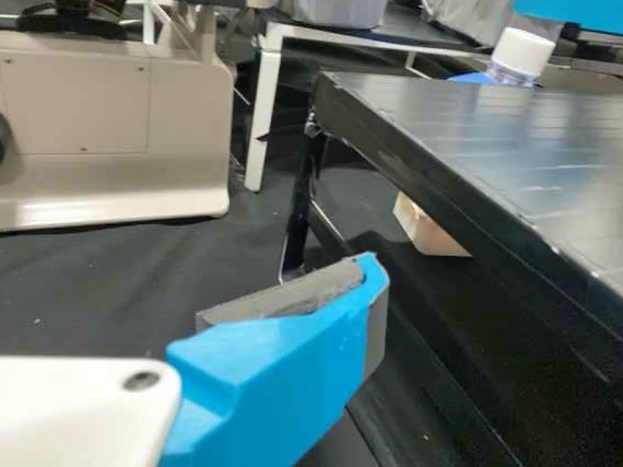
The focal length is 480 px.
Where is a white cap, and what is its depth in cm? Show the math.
Pixel: (524, 51)
Edge pixels: (498, 42), (547, 62)
Size in pixels = √((547 - 498)² + (62 - 42)²) = 53 px
Physical size ≈ 3.9 cm
Distance from the camera = focal length × physical size / size in pixels = 480 × 3.9 / 53 = 35.3 cm
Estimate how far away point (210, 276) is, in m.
0.349
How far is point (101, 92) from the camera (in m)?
0.336
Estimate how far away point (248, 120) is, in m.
0.425
